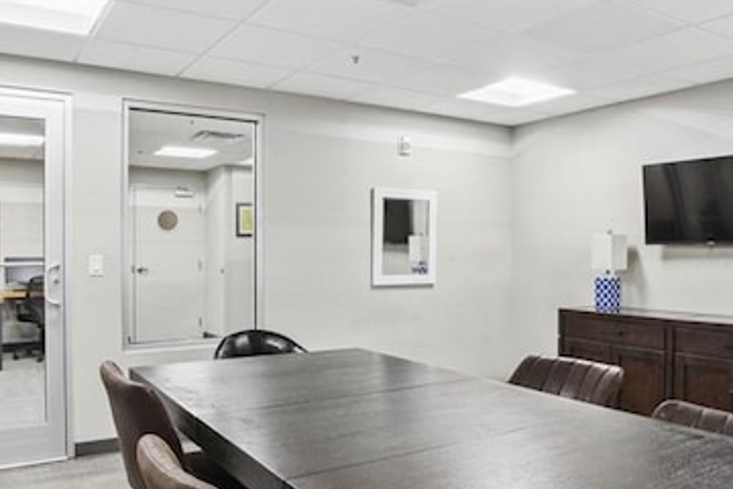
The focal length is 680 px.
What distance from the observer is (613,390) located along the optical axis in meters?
2.57

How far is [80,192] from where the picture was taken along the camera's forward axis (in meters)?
4.43

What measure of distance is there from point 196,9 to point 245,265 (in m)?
2.29

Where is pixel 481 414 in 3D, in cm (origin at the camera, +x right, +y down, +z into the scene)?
(36, 53, 209)

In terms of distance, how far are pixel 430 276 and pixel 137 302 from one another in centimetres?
240

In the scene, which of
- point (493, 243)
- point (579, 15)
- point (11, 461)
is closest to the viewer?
point (579, 15)

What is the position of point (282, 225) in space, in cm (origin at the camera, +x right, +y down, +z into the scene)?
(-63, -14, 514)

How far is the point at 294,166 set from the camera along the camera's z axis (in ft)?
17.1

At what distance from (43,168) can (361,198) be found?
2.32 metres

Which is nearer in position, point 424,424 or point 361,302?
point 424,424

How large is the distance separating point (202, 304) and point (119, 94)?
172 cm

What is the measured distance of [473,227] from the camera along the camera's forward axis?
20.2ft

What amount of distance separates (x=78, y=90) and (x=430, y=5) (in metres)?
2.44

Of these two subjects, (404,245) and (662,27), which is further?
(404,245)

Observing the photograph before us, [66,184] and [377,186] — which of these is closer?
[66,184]

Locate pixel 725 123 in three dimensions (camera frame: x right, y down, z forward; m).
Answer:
(2.48, -0.83, 4.61)

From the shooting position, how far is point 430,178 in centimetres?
591

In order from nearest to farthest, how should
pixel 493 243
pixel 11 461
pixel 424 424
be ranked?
pixel 424 424 < pixel 11 461 < pixel 493 243

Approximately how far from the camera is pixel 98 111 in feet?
14.8

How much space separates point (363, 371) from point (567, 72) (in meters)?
2.70

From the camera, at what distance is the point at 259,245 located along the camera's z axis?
16.6 feet

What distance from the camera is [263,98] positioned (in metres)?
5.10

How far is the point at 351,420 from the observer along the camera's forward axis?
200 centimetres
